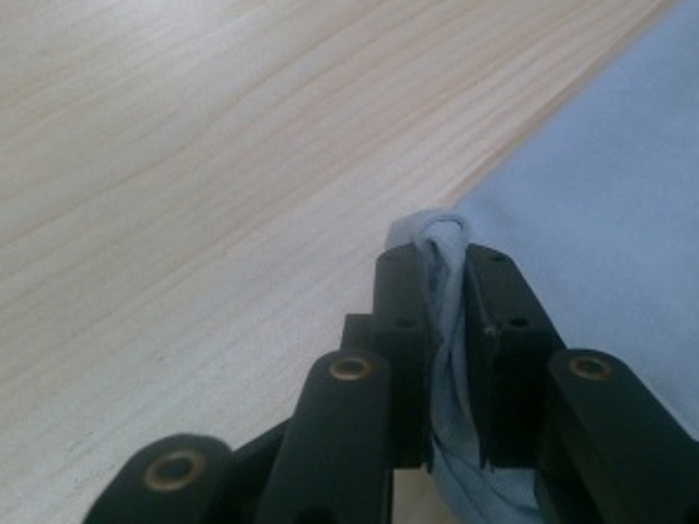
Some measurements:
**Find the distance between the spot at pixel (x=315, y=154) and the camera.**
approximately 177 millimeters

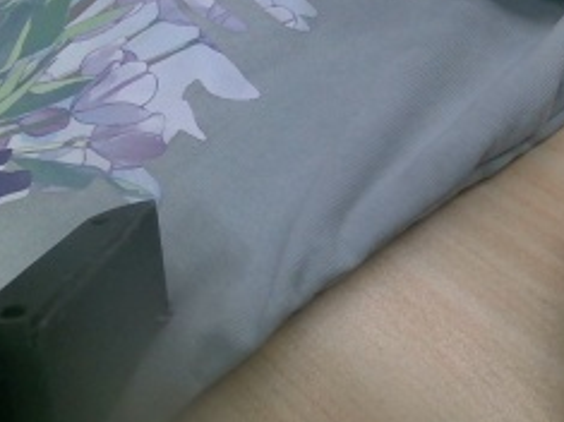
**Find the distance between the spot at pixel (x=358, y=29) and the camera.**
approximately 129 millimeters

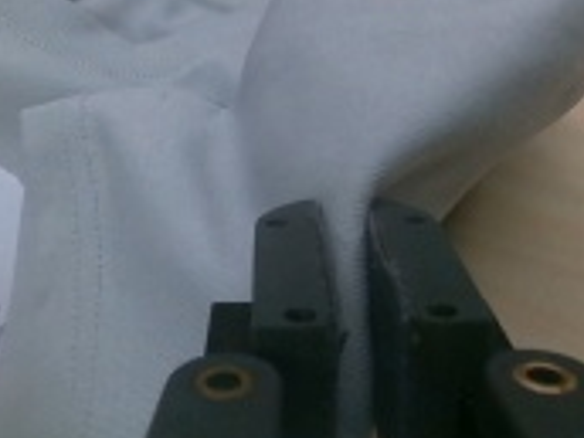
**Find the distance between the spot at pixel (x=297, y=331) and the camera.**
approximately 78 millimeters

